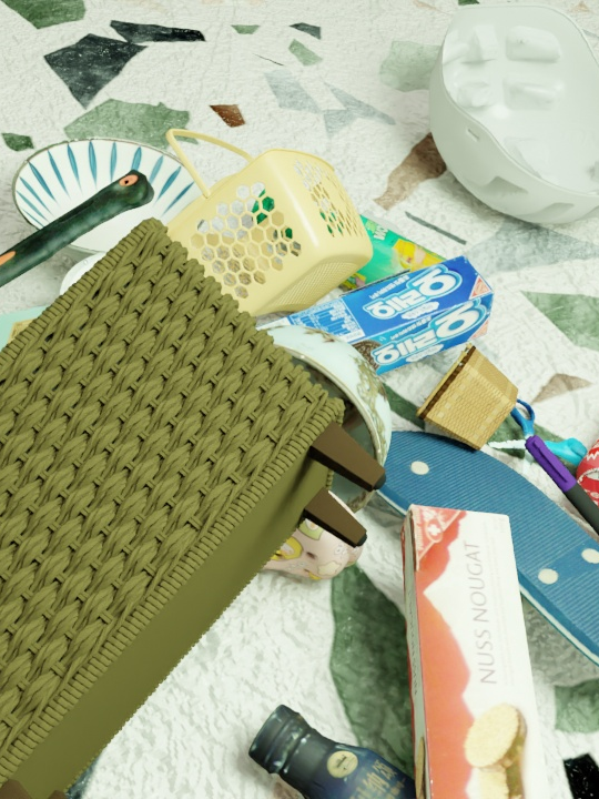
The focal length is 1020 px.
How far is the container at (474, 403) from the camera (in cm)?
86.4
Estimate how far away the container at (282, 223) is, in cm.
89.1
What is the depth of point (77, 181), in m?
0.916
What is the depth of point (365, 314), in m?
0.858
